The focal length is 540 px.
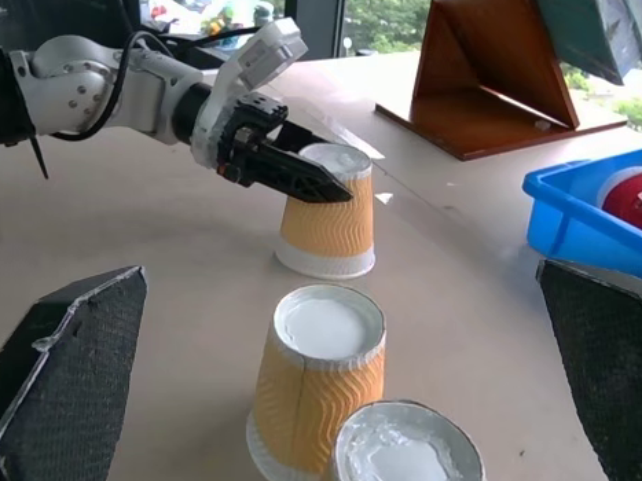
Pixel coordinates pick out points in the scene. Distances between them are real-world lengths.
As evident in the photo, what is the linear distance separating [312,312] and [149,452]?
0.375 ft

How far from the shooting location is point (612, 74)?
20.62 inches

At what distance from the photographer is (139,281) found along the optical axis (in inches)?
3.89

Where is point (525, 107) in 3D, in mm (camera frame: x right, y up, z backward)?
(270, 176, -725)

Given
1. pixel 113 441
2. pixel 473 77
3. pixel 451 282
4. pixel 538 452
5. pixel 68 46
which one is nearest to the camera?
pixel 113 441

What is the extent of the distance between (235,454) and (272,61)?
25.2cm

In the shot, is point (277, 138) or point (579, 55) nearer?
point (277, 138)

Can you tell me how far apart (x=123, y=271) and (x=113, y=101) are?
1.058 feet

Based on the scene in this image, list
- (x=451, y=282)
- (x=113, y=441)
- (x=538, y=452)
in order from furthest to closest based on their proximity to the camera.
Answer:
(x=451, y=282), (x=538, y=452), (x=113, y=441)

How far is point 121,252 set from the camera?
16.03 inches

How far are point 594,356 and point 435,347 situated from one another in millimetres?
282

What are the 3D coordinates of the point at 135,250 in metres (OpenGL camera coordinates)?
(-0.143, -0.008, -0.410)

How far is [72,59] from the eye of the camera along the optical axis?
14.38 inches

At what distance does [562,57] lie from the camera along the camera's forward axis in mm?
572

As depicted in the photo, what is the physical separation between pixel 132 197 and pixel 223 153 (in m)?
0.139

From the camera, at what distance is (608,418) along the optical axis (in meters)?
0.083

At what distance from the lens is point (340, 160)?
0.380 metres

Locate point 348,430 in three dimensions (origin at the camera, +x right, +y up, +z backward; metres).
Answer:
(0.010, -0.070, -0.203)

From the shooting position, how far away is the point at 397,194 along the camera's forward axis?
0.524 m

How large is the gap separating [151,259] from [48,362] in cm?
35.2

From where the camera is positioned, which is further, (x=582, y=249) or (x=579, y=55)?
(x=579, y=55)

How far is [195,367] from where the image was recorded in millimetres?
327

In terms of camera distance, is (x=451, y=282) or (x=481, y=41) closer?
(x=451, y=282)
